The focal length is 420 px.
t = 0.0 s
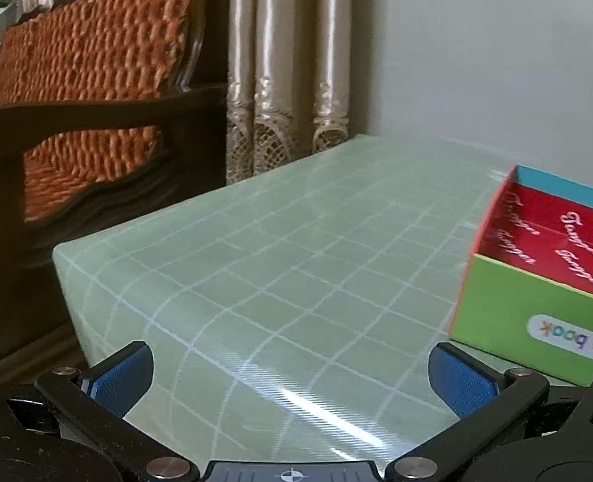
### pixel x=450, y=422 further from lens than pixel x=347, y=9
no

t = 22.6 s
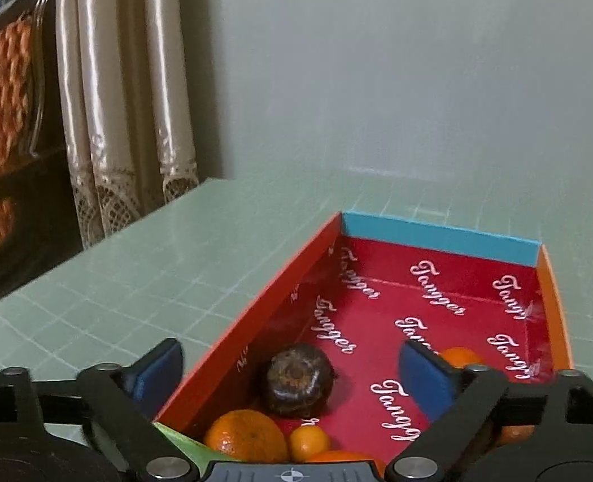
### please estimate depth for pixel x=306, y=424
It's 21.7cm away.

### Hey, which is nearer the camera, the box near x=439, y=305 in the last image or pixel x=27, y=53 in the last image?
The box near x=439, y=305 in the last image is nearer the lens.

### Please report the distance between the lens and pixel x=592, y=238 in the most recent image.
The camera is 41.7cm from pixel x=592, y=238 in the most recent image.

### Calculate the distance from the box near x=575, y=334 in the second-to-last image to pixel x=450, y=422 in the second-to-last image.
Just about 8.7cm.

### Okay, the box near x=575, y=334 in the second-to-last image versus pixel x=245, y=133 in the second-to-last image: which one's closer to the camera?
The box near x=575, y=334 in the second-to-last image is the nearer one.

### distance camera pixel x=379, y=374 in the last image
About 25.3cm from the camera.

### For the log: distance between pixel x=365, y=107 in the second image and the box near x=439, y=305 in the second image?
The distance is about 34.0cm.

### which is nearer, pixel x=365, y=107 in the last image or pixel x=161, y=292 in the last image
That would be pixel x=161, y=292 in the last image.

